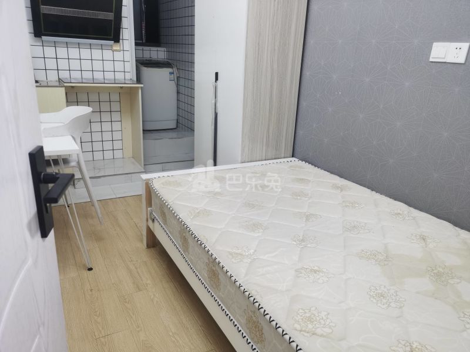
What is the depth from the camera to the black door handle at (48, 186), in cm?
75.3
